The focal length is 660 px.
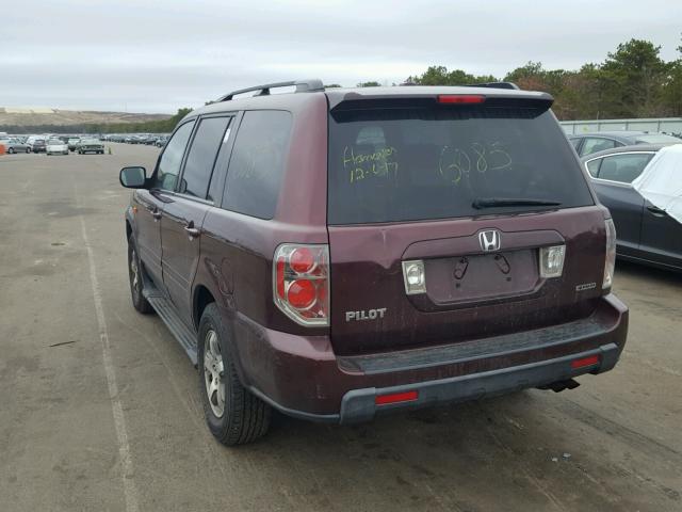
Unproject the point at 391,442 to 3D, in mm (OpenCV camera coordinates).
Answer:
(291, 1067, 3766)

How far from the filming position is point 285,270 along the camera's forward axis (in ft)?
9.36

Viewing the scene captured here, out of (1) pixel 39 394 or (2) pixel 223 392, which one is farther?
(1) pixel 39 394

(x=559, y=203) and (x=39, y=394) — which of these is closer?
(x=559, y=203)

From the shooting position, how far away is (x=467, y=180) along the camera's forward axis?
3.16 meters

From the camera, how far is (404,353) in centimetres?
298

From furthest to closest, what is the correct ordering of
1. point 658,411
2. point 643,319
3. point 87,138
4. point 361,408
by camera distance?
1. point 87,138
2. point 643,319
3. point 658,411
4. point 361,408

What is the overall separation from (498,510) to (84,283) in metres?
5.99

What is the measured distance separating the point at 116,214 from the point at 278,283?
1203cm

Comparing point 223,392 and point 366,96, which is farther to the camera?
point 223,392

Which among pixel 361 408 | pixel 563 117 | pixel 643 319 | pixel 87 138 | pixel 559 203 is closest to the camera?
pixel 361 408

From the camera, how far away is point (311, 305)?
2844mm

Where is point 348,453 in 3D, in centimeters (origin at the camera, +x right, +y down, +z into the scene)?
(4, 110, 364)

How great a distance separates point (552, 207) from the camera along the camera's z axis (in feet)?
10.8

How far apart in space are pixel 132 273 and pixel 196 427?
2.91m

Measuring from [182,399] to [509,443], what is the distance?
2112 mm

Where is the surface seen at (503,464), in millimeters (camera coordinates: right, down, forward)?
(867, 1112, 3502)

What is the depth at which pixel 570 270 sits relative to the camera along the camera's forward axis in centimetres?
327

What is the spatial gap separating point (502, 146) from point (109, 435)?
2760 mm

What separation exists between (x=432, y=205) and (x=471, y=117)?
1.82ft

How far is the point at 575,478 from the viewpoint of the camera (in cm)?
335

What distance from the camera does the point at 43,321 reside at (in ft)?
20.1

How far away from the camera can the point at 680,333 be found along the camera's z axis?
18.5 ft
